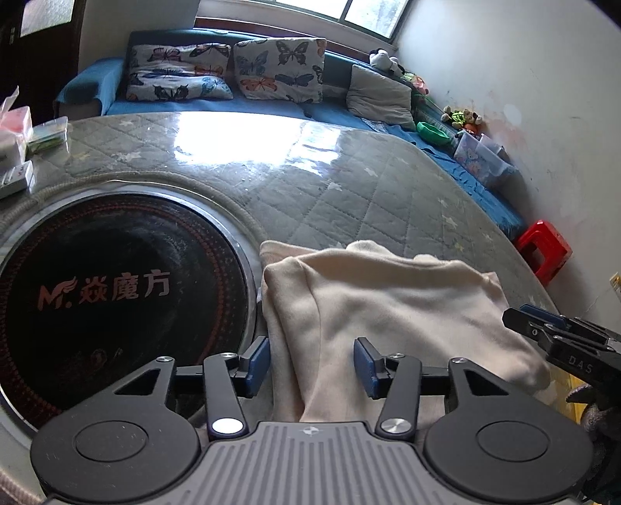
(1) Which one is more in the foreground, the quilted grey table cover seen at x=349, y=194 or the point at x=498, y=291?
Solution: point at x=498, y=291
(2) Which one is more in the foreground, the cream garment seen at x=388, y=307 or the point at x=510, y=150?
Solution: cream garment seen at x=388, y=307
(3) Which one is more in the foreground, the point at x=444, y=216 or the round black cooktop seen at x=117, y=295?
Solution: round black cooktop seen at x=117, y=295
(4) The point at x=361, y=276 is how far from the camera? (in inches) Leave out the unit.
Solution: 8.6
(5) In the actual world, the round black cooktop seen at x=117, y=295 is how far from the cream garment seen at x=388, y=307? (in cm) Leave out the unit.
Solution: 19.9
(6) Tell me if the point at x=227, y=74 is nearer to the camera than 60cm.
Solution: no
